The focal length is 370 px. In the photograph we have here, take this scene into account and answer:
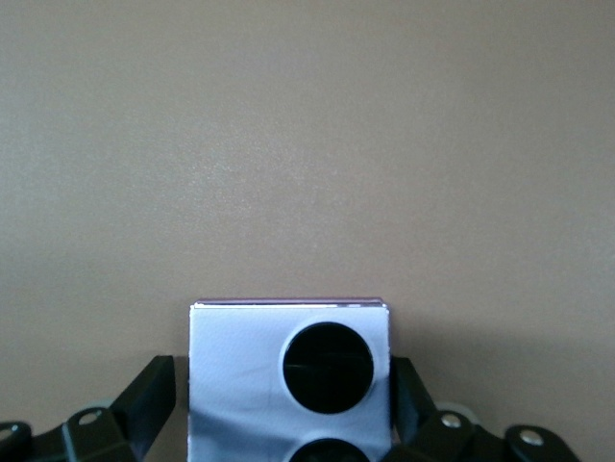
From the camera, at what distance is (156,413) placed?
0.435 feet

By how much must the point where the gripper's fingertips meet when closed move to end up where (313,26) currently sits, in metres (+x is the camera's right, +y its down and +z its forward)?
(0.012, -0.151, 0.000)

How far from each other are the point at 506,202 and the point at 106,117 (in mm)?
176

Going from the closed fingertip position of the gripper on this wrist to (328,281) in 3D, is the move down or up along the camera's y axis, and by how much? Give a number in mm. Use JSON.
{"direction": "up", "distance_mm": 40}

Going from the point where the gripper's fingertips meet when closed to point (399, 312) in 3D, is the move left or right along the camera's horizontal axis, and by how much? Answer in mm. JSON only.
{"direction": "right", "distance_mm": 46}

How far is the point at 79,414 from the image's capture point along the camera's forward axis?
107mm

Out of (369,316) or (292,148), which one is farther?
(292,148)

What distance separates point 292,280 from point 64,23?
15.8 centimetres

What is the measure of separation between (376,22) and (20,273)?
18.9 centimetres

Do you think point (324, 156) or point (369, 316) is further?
point (324, 156)

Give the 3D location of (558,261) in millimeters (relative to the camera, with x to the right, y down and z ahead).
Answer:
(100, 12, 147)

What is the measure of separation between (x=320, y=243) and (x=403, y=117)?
0.064m

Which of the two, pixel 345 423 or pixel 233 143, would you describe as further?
pixel 233 143

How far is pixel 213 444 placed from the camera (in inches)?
5.17

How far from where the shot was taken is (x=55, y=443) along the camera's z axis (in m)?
0.101

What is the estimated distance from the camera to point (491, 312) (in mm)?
147

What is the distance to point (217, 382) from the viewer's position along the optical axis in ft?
0.437

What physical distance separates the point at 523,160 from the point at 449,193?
1.34 inches

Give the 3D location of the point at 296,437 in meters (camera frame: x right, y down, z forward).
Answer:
(-0.005, 0.072, 0.130)

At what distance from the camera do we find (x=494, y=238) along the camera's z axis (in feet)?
0.491

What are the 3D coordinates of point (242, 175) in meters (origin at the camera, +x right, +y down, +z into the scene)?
(-0.029, -0.024, 0.158)

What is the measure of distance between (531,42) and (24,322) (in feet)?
0.810

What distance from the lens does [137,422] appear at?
0.386 ft

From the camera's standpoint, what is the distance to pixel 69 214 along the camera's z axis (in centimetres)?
16.0

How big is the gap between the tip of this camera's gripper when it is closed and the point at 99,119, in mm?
137
